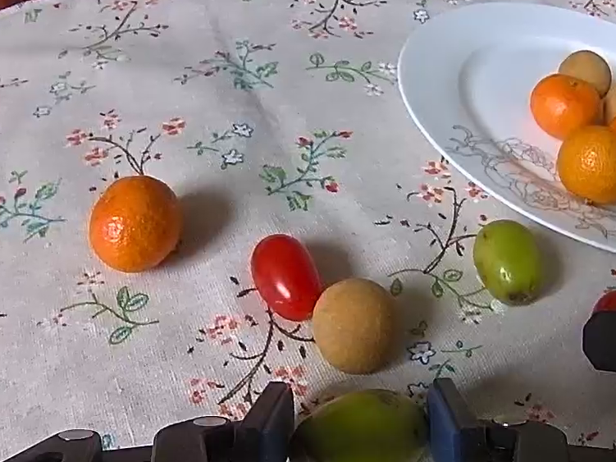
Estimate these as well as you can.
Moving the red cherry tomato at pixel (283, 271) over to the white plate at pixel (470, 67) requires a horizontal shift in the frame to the right.
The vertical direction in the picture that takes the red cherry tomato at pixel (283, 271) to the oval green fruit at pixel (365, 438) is down.
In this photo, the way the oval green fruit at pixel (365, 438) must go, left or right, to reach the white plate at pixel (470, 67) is right.
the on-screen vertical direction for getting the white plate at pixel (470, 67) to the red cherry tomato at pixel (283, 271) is down
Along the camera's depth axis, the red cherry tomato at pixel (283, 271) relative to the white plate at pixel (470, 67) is closer.
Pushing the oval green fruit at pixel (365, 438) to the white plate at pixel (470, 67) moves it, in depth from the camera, farther
